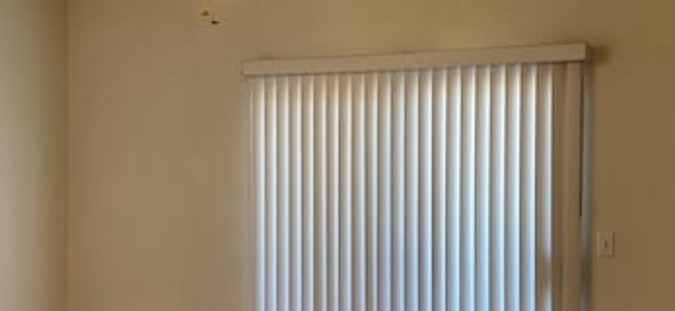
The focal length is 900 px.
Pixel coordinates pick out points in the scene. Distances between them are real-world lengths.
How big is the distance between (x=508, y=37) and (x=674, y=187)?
3.47 feet

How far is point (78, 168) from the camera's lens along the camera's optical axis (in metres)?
5.55

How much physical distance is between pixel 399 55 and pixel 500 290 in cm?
127

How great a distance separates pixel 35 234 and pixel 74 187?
0.39 metres

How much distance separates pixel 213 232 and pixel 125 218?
62 centimetres

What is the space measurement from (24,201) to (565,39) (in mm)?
3149

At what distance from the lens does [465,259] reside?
4430 millimetres

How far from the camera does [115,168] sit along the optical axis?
5438 millimetres

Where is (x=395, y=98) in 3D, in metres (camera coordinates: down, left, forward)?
(-0.29, -0.30, 4.59)

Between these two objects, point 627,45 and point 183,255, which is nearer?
point 627,45

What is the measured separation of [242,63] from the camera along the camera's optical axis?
16.5ft

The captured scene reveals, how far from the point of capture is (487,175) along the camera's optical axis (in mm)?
4375

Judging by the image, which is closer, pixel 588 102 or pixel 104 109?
pixel 588 102

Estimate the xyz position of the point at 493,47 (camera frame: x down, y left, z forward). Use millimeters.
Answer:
(-522, -755, 4384)

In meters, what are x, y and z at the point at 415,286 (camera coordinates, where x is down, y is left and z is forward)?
(0.67, -0.40, 4.55)

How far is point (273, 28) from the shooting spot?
16.4 feet

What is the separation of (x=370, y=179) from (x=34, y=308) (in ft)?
7.23

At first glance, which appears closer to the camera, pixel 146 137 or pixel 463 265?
pixel 463 265

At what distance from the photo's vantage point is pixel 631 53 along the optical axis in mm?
4184

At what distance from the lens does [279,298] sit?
4.89 m

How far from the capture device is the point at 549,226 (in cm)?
423
